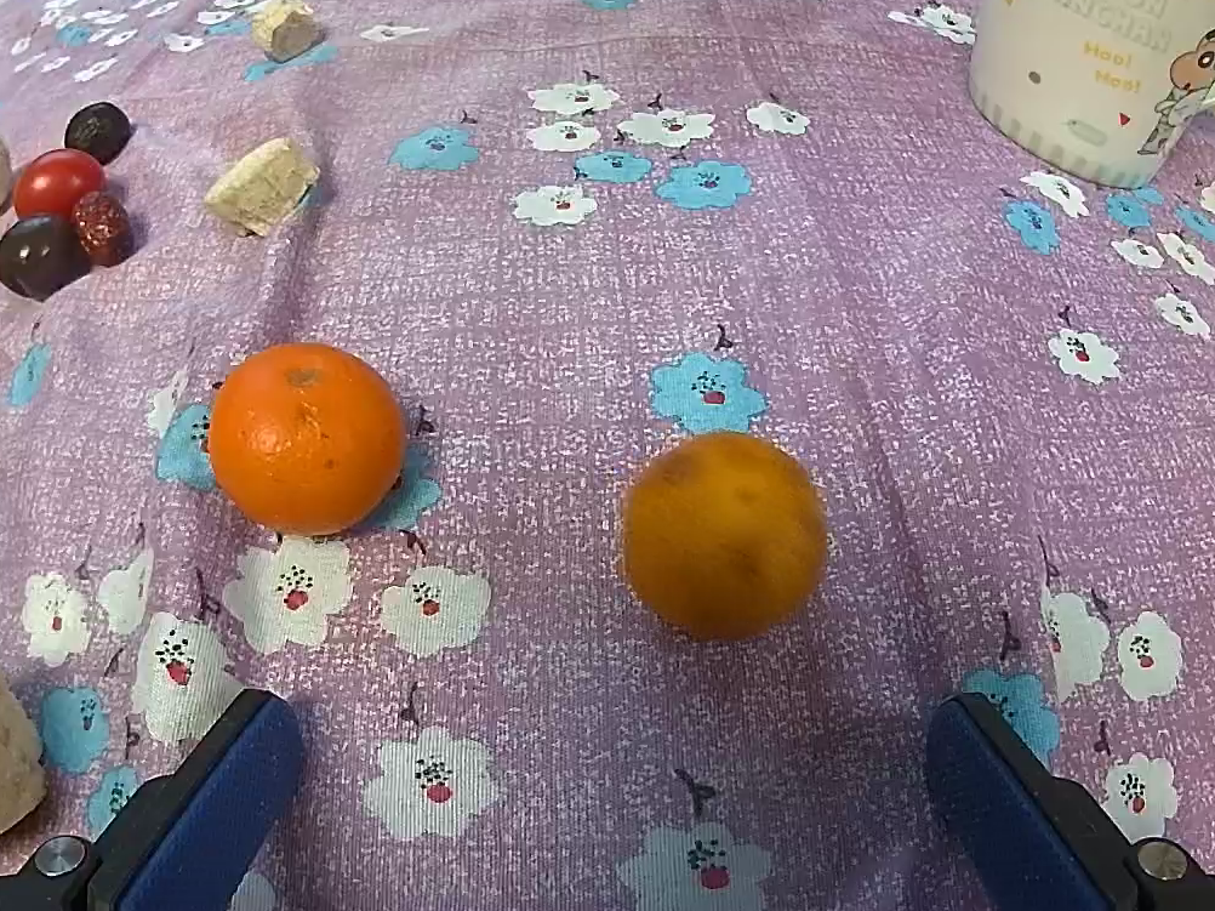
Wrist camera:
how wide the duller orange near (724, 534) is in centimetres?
3.1 cm.
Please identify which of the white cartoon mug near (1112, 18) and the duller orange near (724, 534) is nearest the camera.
The duller orange.
